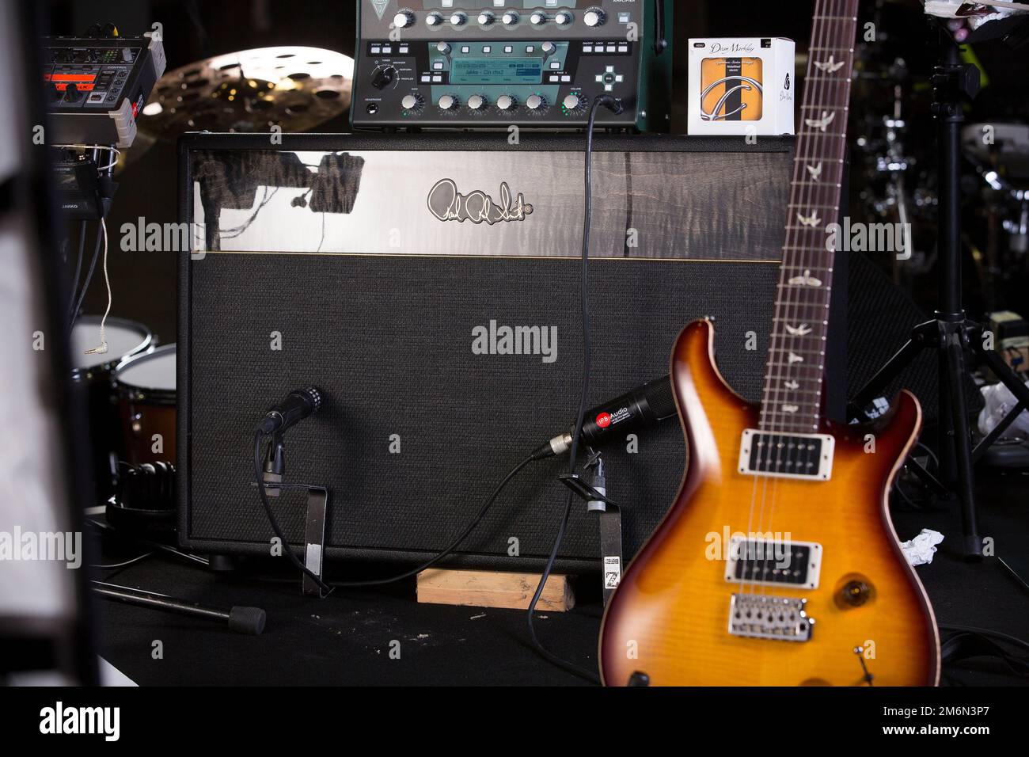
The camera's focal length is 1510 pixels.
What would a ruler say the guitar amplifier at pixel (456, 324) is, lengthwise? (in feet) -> About 2.3 ft.
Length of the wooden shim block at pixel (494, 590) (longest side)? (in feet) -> About 0.6 ft.
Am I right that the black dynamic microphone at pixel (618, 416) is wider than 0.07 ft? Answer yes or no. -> Yes.
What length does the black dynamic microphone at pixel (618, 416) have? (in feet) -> About 0.5 ft.
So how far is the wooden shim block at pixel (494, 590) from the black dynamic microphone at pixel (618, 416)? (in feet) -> About 0.9 ft.
